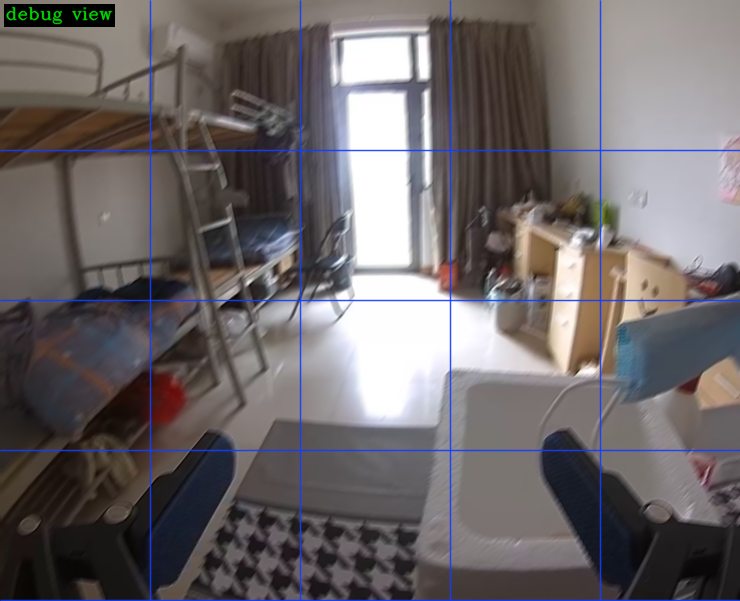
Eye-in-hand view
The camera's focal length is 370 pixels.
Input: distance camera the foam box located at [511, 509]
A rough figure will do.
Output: 0.3m.
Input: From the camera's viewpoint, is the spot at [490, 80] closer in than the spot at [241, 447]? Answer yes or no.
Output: No.
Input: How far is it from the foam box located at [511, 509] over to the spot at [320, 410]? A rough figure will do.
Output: 1.6m.
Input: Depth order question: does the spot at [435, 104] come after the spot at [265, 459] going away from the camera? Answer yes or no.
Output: Yes.
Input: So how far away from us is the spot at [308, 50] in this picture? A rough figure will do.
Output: 3.1m.
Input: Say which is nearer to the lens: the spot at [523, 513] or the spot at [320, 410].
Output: The spot at [523, 513].
